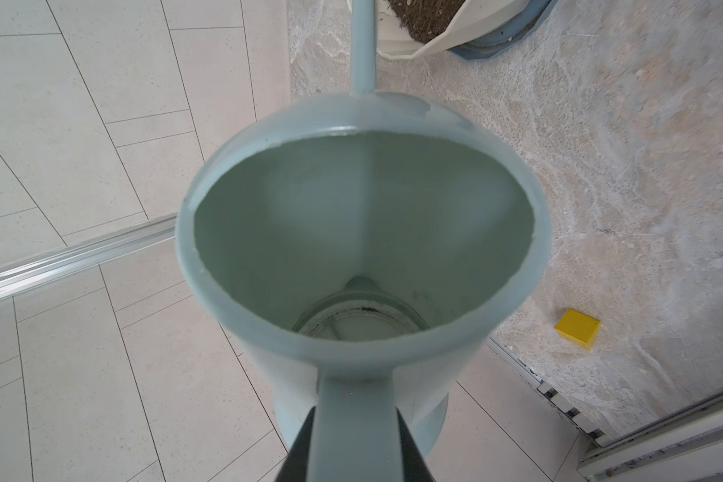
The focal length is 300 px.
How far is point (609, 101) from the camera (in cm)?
24.1
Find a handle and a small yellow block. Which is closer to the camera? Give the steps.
Handle: pixel (355, 468), depth ≈ 4.8 cm
Small yellow block: pixel (576, 326), depth ≈ 30.7 cm
Compare the depths: 4.8 < 30.7
Answer: handle
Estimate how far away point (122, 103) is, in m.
0.463
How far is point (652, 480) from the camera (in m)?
0.313
